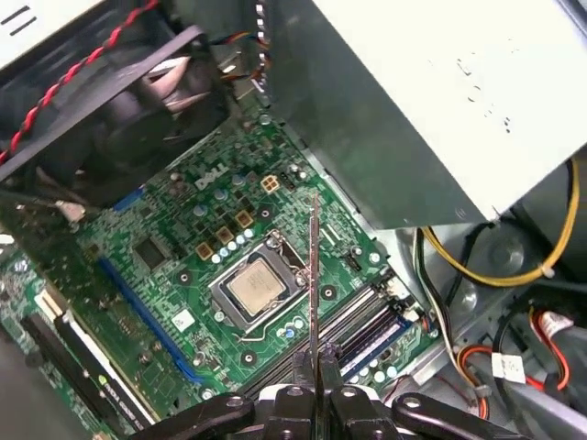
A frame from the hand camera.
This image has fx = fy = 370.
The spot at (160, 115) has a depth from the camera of 0.166 metres.
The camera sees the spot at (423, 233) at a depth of 0.258 metres.
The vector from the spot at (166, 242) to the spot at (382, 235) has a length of 0.164 metres.
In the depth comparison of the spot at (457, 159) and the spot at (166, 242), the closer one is the spot at (457, 159).
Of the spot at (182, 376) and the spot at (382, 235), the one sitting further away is the spot at (382, 235).
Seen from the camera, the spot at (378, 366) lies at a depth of 0.266 metres.
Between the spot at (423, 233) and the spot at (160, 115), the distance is 0.187 metres.
